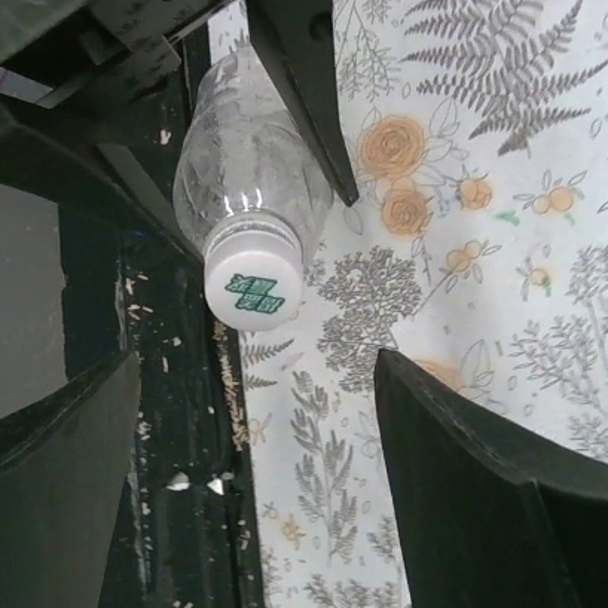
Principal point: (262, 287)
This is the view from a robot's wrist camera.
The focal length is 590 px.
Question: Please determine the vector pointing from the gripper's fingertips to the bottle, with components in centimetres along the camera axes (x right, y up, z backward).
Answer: [-0.2, 5.0, -4.5]

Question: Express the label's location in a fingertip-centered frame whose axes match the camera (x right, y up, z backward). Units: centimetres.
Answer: [-0.1, 1.9, -2.3]

